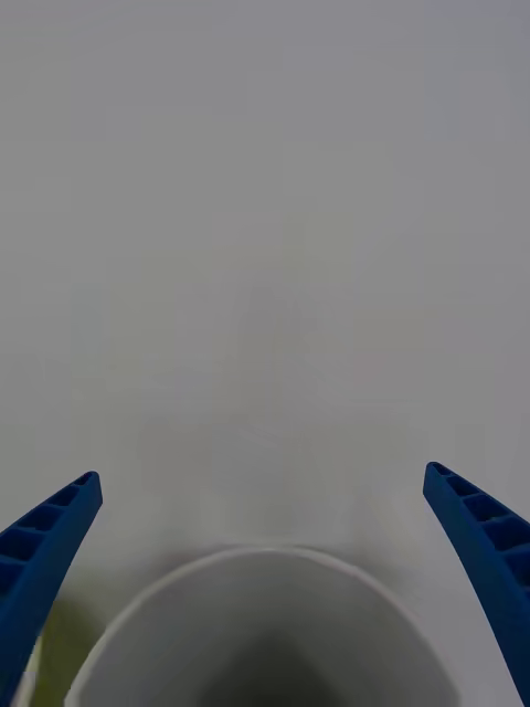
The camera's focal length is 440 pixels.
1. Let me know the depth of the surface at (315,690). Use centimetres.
33.3 centimetres.
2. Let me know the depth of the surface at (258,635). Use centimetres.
32.2 centimetres.
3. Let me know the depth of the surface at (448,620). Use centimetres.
34.3 centimetres.
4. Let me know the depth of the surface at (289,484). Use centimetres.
28.2 centimetres.
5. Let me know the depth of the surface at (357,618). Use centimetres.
28.4 centimetres.
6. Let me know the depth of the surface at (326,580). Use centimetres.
29.1 centimetres.
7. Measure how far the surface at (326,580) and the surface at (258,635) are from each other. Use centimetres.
8.0 centimetres.
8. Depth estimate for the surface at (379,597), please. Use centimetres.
27.2 centimetres.
